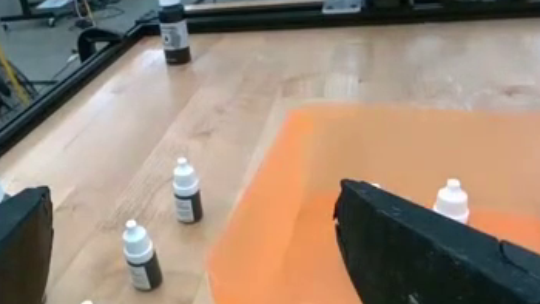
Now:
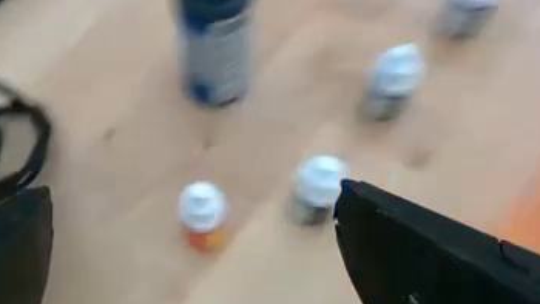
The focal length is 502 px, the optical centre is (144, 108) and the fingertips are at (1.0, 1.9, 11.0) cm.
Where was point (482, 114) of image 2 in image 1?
[218, 263]
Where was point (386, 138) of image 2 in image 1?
[157, 300]
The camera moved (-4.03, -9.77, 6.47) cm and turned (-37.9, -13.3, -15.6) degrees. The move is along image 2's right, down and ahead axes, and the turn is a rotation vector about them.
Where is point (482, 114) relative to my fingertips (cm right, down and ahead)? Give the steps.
In image 1: (218, 263)
Lens distortion: small
Without the rotation = (218, 263) rotated by (37.9, 13.3, 15.6) degrees = (347, -47)
Disparity in y = -47 - 114 = -161 px
Pixels from centre = -47 - 108 = -155 px
Depth = (focal length * move down - pixels from centre * move ahead) / disparity = (502 * (-9.77) - (-155) * 6.47) / (-161) = (-4904.54 - (-1002.85)) / (-161) = -3901.69 / (-161) = 24.2 cm
Right of the camera: about 16.5 cm
Down from the camera: about 0.3 cm
Offset = (right, down, depth) - fingertips = (16.5, 0.3, 24.2) - (1.0, 1.9, 11.0) = (15.5, -1.6, 13.2) cm
Between the fingers? no
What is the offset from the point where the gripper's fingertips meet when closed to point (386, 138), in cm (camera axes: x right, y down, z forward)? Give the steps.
In image 1: (157, 300)
Lens distortion: small
Without the rotation = (157, 300) rotated by (37.9, 13.3, 15.6) degrees = (271, -29)
Disparity in y = -29 - 138 = -167 px
Pixels from centre = -29 - 108 = -137 px
Depth = (focal length * move down - pixels from centre * move ahead) / disparity = (502 * (-9.77) - (-137) * 6.47) / (-167) = (-4904.54 - (-886.39)) / (-167) = -4018.15 / (-167) = 24.1 cm
Right of the camera = (x - centre x) * depth / focal length = (386 - 144) * 24.1 / 502 = 11.6 cm
Down from the camera = (y - centre y) * depth / focal length = (138 - 108) * 24.1 / 502 = 1.4 cm
Offset = (right, down, depth) - fingertips = (11.6, 1.4, 24.1) - (1.0, 1.9, 11.0) = (10.6, -0.5, 13.1) cm
Between the fingers? no
